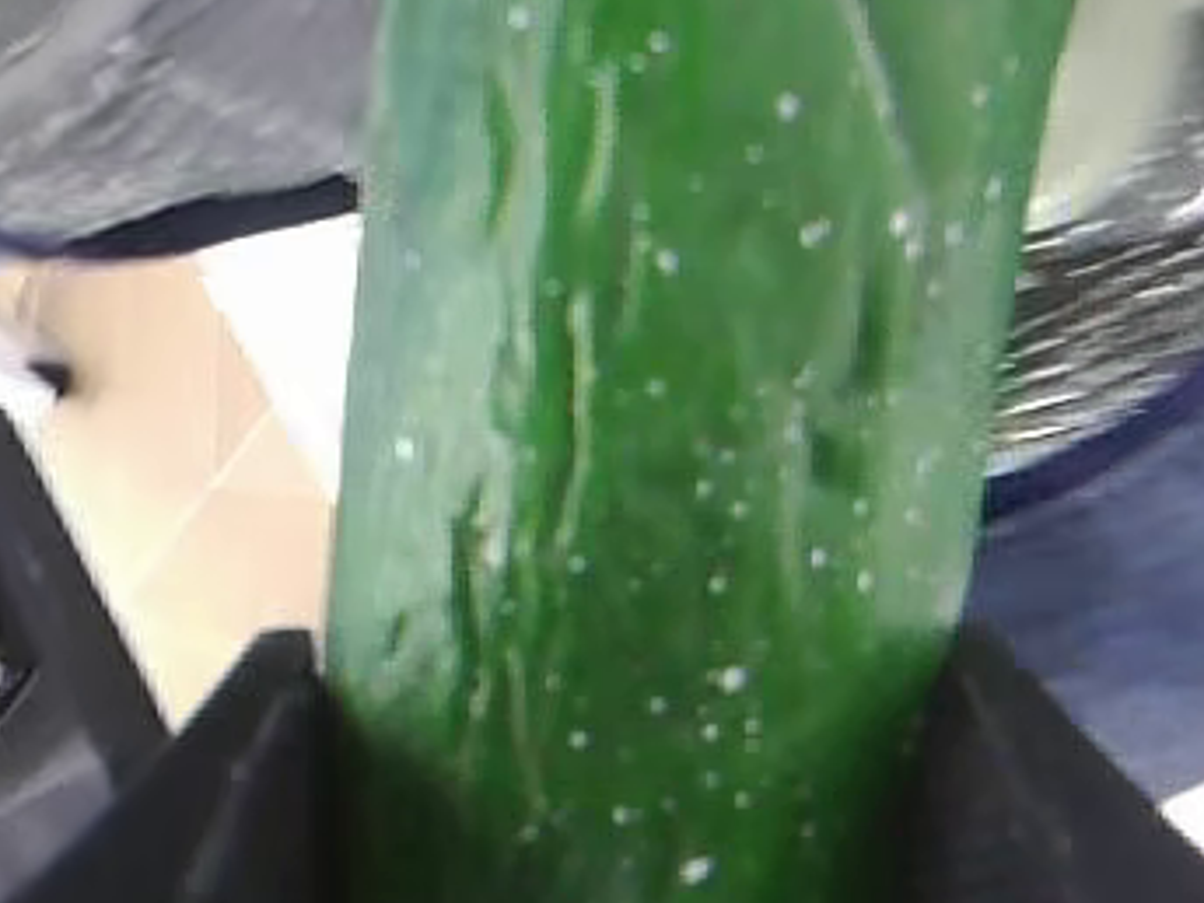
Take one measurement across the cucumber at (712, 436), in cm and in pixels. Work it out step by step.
Actual size ≈ 3.7 cm
Edges: (354, 375), (978, 482)
Size in the image = √((978 − 354)² + (482 − 375)²) = 633 px
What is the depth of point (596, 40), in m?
0.086
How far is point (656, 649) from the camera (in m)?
0.093
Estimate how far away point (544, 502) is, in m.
0.092
